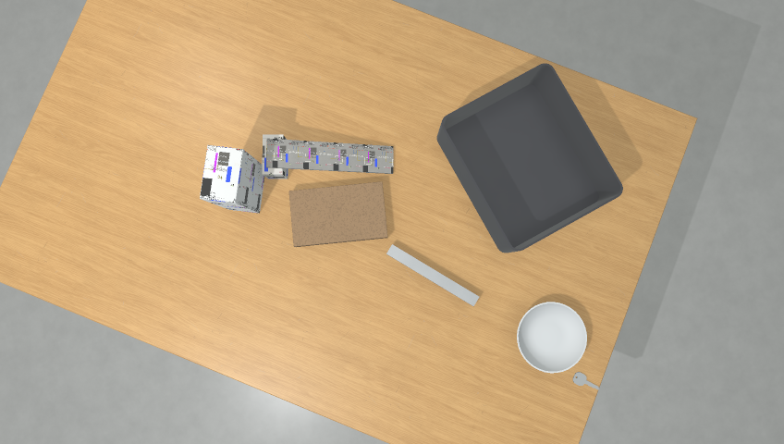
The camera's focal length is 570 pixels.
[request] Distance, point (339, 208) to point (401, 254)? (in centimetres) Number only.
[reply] 16
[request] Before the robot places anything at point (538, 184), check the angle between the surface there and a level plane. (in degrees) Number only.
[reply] 0
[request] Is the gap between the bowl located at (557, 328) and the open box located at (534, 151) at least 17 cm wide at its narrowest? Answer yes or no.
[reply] No
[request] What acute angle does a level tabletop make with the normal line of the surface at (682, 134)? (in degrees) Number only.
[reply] 90
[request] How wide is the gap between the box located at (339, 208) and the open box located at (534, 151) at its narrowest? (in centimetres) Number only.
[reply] 14
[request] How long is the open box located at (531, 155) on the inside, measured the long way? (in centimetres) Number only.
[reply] 28
